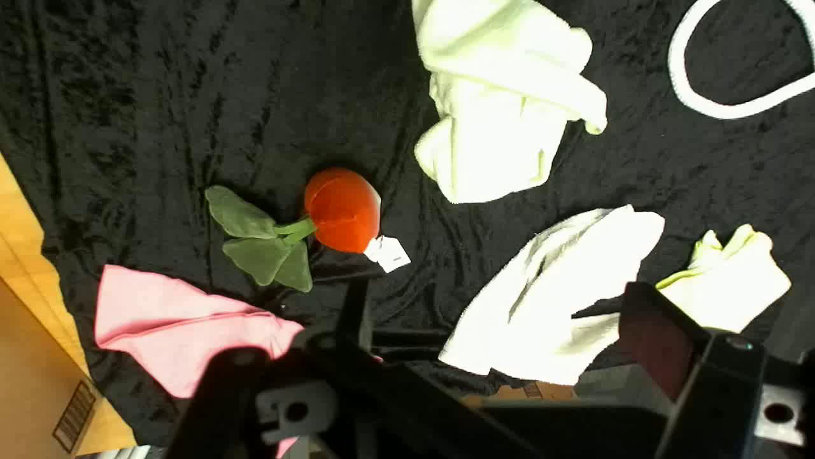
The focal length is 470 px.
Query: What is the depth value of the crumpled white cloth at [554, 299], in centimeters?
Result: 58.3
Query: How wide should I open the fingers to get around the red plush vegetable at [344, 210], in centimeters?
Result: 7.3
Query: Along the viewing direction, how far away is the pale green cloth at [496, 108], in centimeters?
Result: 42.5
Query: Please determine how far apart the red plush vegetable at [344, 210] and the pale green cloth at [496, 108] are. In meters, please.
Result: 0.168
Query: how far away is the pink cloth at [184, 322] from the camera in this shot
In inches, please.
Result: 21.4
